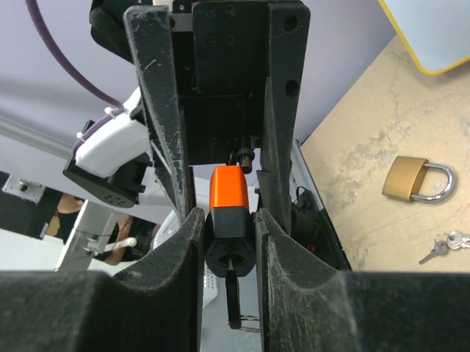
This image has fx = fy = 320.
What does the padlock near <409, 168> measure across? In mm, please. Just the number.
61
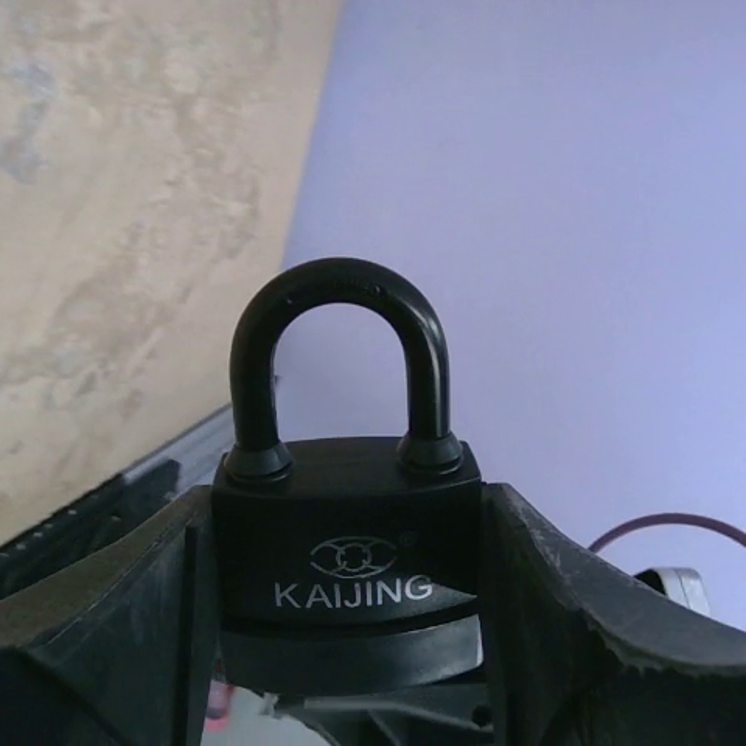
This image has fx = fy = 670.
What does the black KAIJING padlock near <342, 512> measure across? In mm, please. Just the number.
51
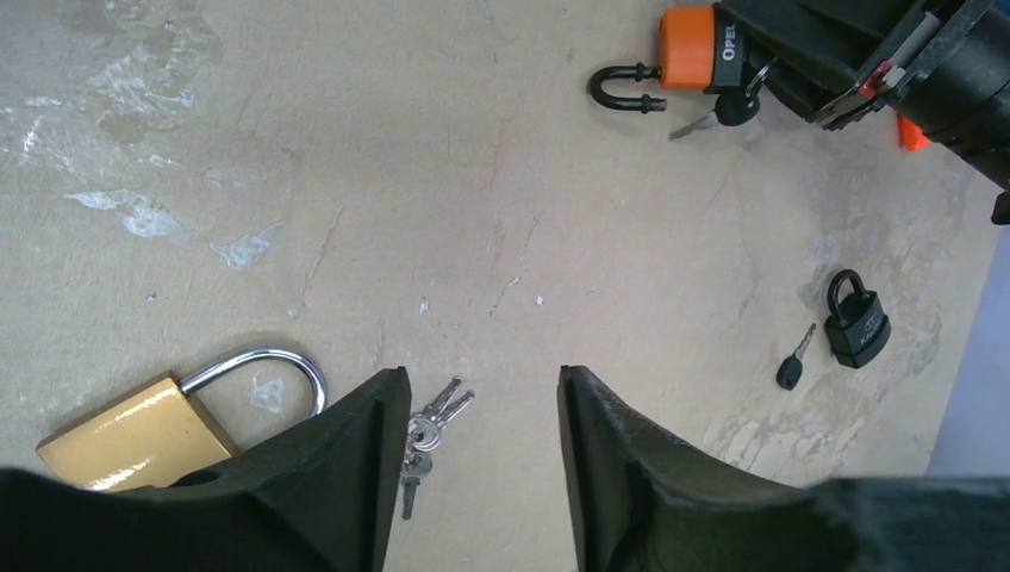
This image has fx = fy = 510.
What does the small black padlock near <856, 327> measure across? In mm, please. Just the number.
53
